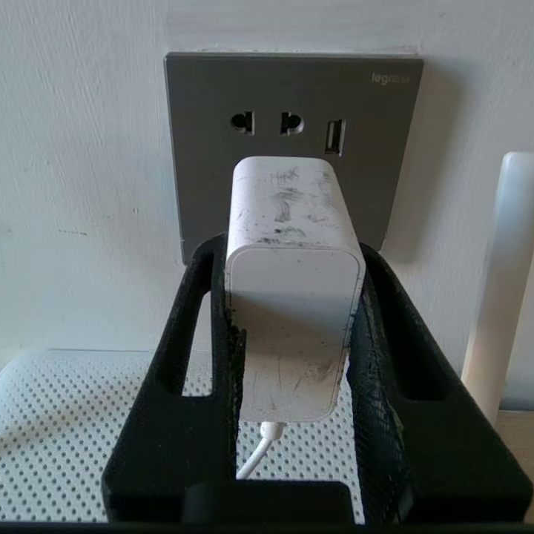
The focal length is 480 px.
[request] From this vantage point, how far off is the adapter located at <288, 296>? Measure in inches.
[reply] approximately 4.0 in
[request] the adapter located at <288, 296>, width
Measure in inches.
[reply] approximately 1.1 in
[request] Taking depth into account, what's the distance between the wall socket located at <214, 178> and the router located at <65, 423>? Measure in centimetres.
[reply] approximately 14.4 cm
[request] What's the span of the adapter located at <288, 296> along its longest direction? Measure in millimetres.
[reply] approximately 70 mm
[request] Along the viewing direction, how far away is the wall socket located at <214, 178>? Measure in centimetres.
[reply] approximately 19.7 cm
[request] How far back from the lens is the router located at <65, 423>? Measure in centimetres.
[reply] approximately 24.0 cm
